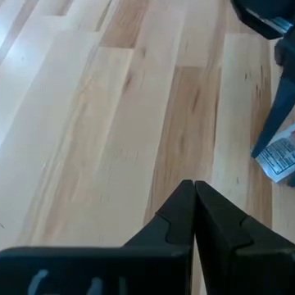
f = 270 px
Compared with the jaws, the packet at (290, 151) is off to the right.
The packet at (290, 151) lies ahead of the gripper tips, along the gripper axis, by 9.4 cm.
